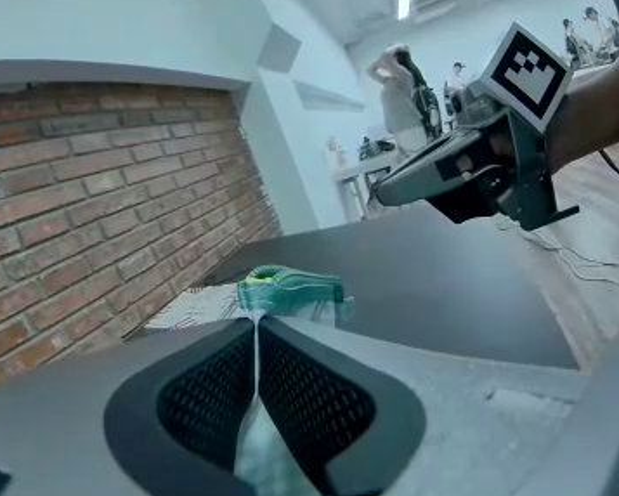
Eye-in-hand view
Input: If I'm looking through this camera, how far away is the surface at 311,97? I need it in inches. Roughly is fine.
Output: Close to 86in.
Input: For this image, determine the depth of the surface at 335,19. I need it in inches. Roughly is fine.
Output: I'd estimate 131in.
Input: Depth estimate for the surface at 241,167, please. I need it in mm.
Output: I'd say 1120mm.
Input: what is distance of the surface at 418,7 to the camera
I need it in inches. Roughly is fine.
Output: It's 135in away.
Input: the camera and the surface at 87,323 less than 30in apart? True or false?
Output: True.
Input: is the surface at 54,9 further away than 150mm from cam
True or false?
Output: True.
